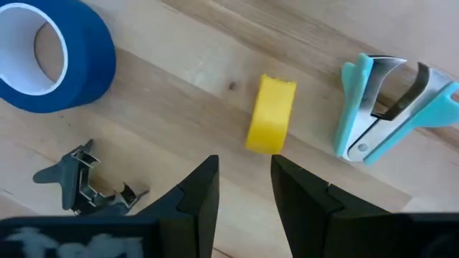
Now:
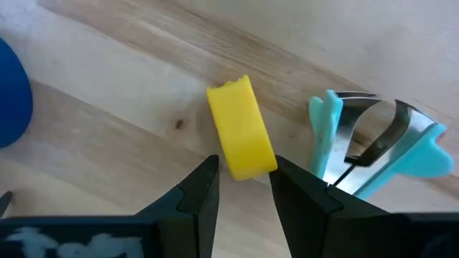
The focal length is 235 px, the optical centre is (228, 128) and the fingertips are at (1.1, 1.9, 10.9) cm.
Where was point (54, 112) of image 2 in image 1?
[131, 74]
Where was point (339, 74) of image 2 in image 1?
[370, 45]
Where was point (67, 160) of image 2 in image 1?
[138, 115]
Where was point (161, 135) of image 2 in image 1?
[216, 94]
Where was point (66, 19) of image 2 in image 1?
out of view
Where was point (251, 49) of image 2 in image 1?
[295, 22]
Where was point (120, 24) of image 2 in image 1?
[190, 2]
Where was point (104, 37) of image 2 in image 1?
[175, 12]
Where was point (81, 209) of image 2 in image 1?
[145, 157]
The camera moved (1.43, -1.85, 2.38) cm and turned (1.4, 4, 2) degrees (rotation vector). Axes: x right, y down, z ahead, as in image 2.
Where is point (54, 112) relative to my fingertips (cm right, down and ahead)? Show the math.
Same point in image 1: (131, 74)
Lens distortion: small
Corrected for the turn = (131, 74) rotated by (-1.4, -4, -2) degrees = (110, 82)
Parallax in x = 110 - 54 = 56 px
Pixels from centre = 110 - 228 = -118 px
Depth = (focal length · move right - pixels from centre · move ahead) / parallax = (235 · 1.43 - (-118) · 2.38) / 56 = (336.05 - (-280.84)) / 56 = 616.89 / 56 = 11.0 cm
Right of the camera ≈ -8.3 cm
Down from the camera ≈ -0.8 cm
From the fingertips = (right, down, depth) - fingertips = (-8.3, -0.8, 11.0) - (1.1, 1.9, 10.9) = (-9.4, -2.7, 0.1) cm
Between the fingers? no
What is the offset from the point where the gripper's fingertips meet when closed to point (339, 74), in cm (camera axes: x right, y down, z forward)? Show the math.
Same point in image 1: (370, 45)
Lens distortion: small
Corrected for the turn = (370, 45) rotated by (-1.4, -4, -2) degrees = (345, 50)
Parallax in y = 50 - 74 = -24 px
Pixels from centre = 50 - 128 = -78 px
Depth = (focal length · move down - pixels from centre · move ahead) / parallax = (235 · (-1.85) - (-78) · 2.38) / (-24) = (-434.75 - (-185.64)) / (-24) = -249.11 / (-24) = 10.4 cm
Right of the camera = (x - centre x) · depth / focal length = (339 - 228) · 10.4 / 235 = 4.9 cm
Down from the camera = (y - centre y) · depth / focal length = (74 - 128) · 10.4 / 235 = -2.4 cm
From the fingertips = (right, down, depth) - fingertips = (4.9, -2.4, 10.4) - (1.1, 1.9, 10.9) = (3.8, -4.3, -0.5) cm
Between the fingers? no
